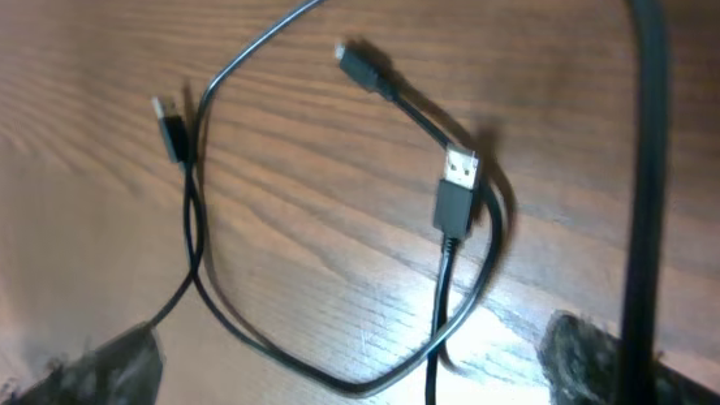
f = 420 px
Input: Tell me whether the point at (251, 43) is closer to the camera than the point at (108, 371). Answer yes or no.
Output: no
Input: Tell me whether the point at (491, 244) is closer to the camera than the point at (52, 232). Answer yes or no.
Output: yes
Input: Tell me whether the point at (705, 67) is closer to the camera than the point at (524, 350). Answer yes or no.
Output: yes
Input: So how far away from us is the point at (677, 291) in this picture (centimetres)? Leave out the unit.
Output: 13.7
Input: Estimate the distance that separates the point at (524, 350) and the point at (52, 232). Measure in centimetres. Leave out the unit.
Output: 39.7
